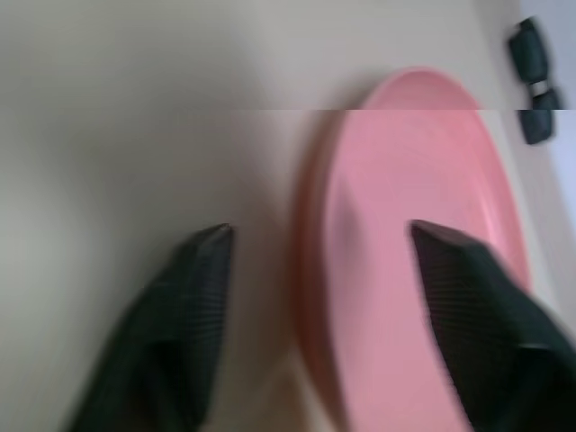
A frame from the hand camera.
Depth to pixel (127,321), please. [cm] Somewhere near 6.3 cm.
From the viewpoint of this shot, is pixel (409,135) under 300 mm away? Yes
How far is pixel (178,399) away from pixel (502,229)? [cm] It's about 24.2 cm.
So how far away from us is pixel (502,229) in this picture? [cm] Looks like 23.8 cm.
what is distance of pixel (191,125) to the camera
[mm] The depth is 104 mm.
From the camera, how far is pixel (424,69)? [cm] 16.4 cm or so.
